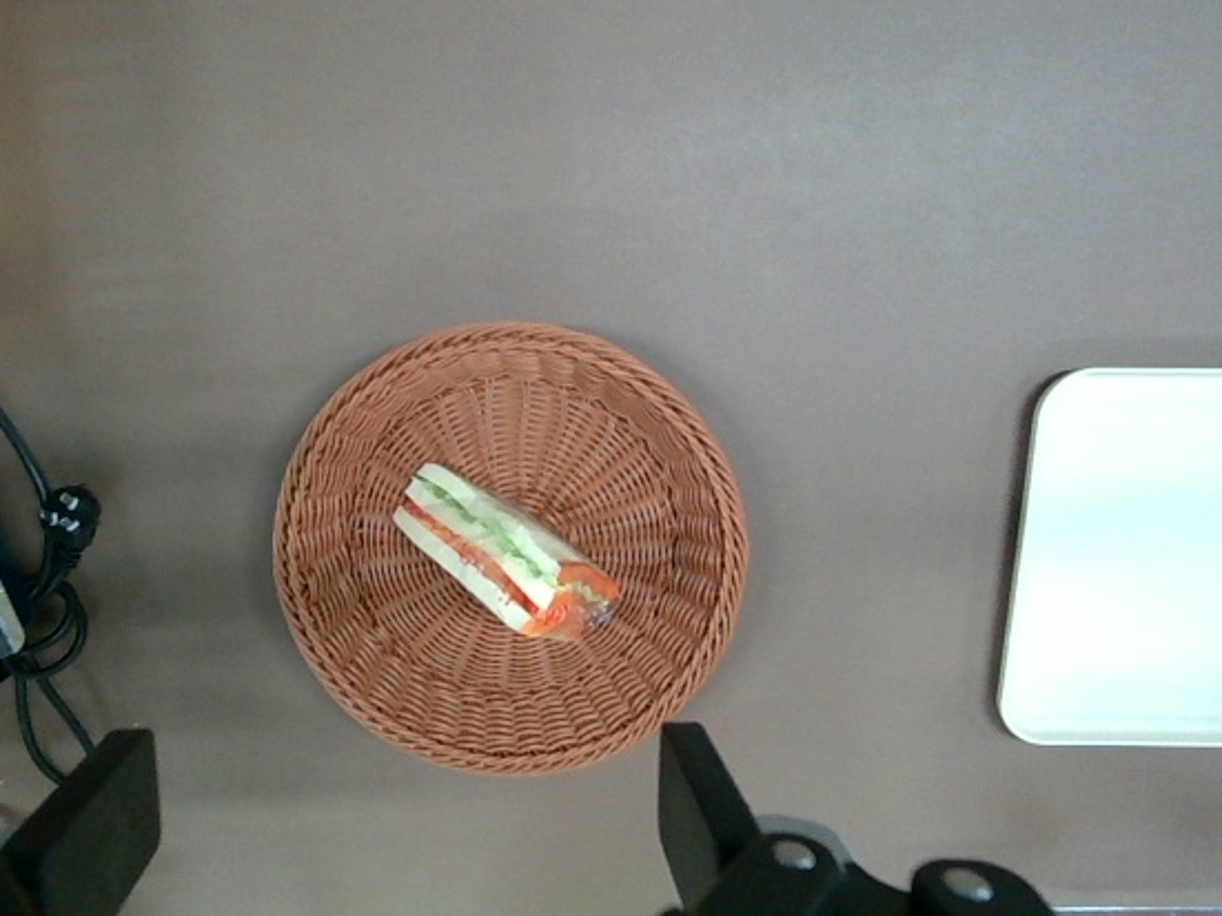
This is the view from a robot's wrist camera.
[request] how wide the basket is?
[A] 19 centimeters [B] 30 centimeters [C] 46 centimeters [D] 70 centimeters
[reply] B
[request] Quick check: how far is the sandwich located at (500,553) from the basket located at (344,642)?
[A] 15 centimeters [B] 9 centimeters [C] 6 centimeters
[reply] A
